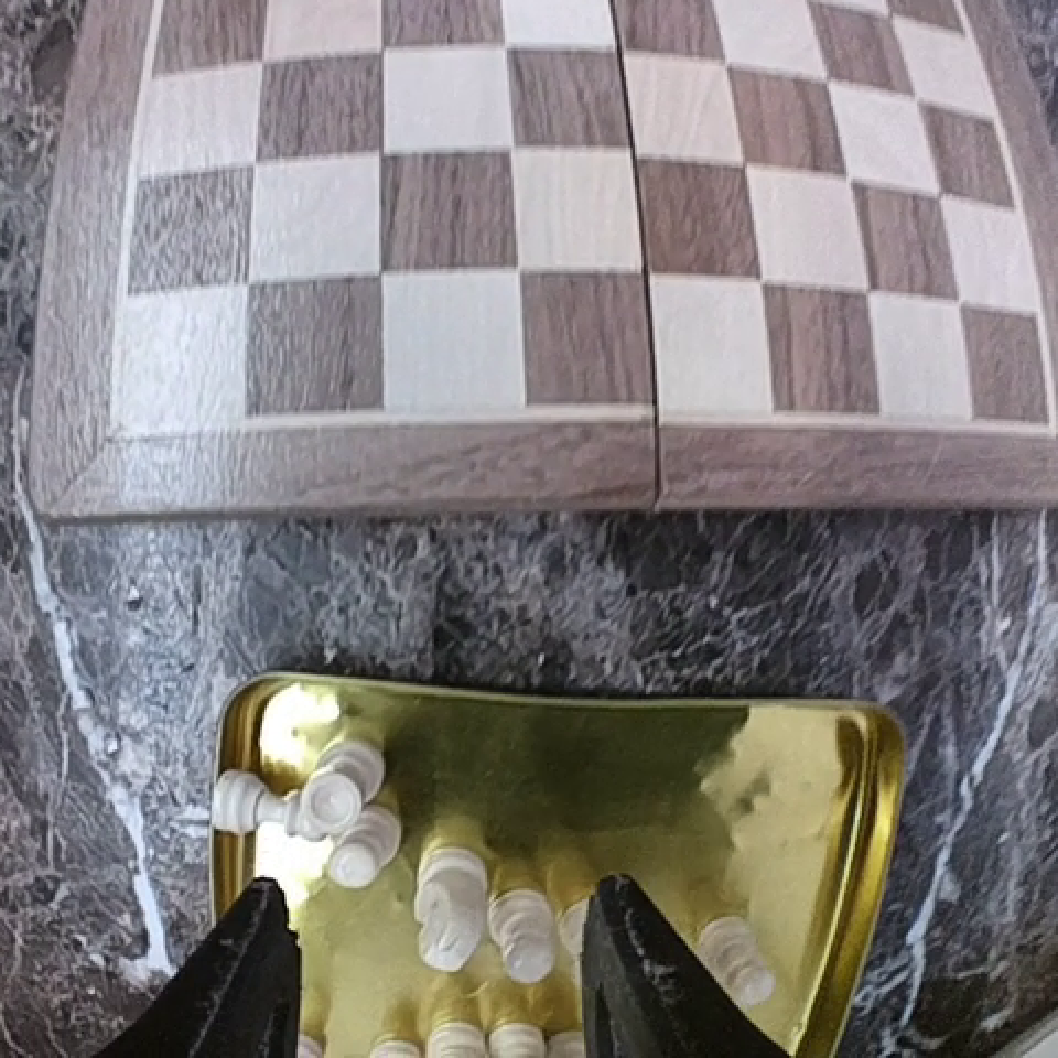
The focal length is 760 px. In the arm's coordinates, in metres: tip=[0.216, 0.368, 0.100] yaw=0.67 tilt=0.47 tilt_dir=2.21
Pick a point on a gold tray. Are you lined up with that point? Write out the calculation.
Gold tray: pixel (763, 803)
Spot straight below the gripper: (437, 754)
Error right in the picture ~ 0.087 m
Error up in the picture ~ -0.018 m
Picture right, in the arm's axes = (cos(yaw), sin(yaw)) = (cos(0.67), sin(0.67)) = (0.784, 0.621)
Picture up, in the arm's axes = (-sin(yaw), cos(yaw)) = (-0.621, 0.784)
Move = error right * picture right + error up * picture up = 0.087 * (0.784, 0.621) + (-0.018) * (-0.621, 0.784) = (0.079, 0.040) m
New position = tip + move = (0.216, 0.368) + (0.079, 0.040) = (0.295, 0.408) m
Length of the move = sqrt(0.079**2 + 0.040**2) = 0.089 m
Lined up (within 0.02 m)? 0.089 >= 0.02, so no
